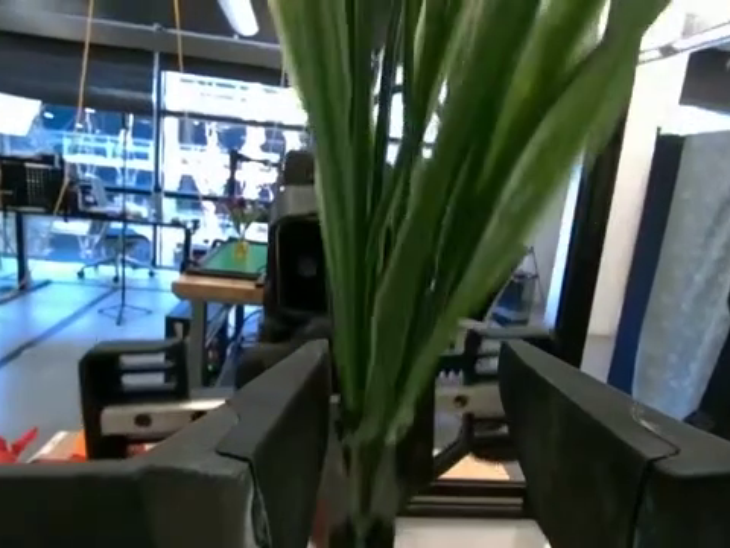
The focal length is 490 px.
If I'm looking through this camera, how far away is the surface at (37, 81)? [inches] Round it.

Around 157 inches.

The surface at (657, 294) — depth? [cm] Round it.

Around 287 centimetres.

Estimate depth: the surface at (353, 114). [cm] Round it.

Around 10 centimetres.

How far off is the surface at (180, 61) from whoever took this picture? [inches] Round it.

Around 159 inches.

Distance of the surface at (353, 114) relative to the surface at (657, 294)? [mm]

Around 3265 millimetres.

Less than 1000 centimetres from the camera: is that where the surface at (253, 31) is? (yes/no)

Yes.

